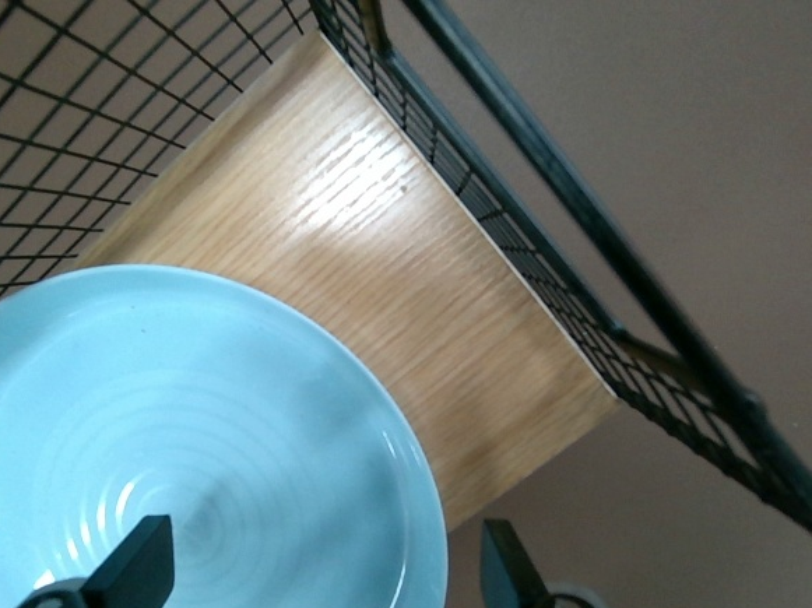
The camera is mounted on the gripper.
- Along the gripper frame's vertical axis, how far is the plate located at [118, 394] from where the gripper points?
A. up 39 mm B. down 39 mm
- A
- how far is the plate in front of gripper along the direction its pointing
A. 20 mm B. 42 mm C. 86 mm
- A
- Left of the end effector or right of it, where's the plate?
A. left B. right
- A
